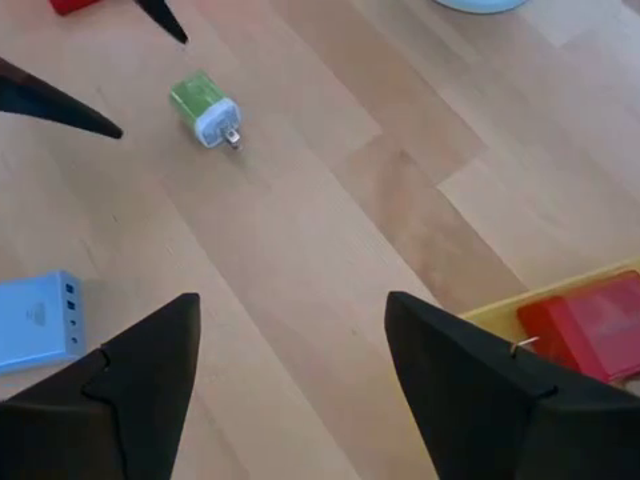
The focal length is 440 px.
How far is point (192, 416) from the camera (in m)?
0.23
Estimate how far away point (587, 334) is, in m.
0.21
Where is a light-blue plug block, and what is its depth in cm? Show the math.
Location: (22, 320)
Endpoints: (10, 281), (26, 368)
Size in the image = √((26 − 10)² + (368 − 281)²) = 88 px
Physical size ≈ 4.5 cm
Distance = focal length × physical size / size in the image = 440 × 4.5 / 88 = 22.5 cm
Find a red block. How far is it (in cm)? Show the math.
Location: (602, 327)
Endpoints: (586, 286), (617, 377)
Size in the image = √((617 − 586)² + (377 − 286)²) = 96 px
Physical size ≈ 4.5 cm
Distance = focal length × physical size / size in the image = 440 × 4.5 / 96 = 20.6 cm
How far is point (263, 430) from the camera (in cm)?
22.7
